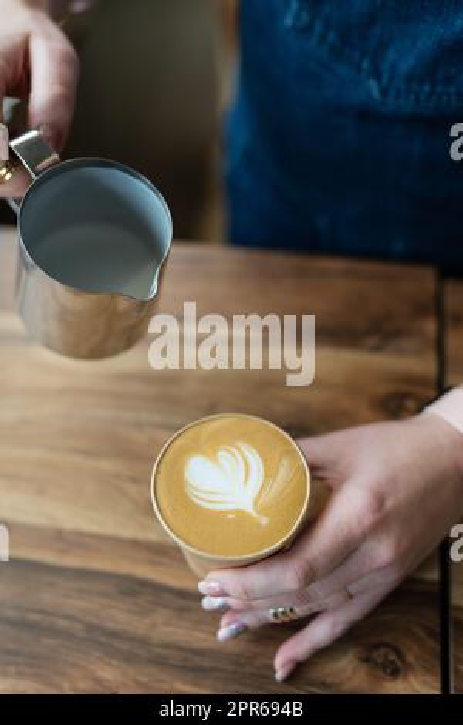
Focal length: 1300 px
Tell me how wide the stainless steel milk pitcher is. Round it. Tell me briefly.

Best guess: 8 cm.

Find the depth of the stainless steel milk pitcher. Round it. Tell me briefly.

About 69 cm.

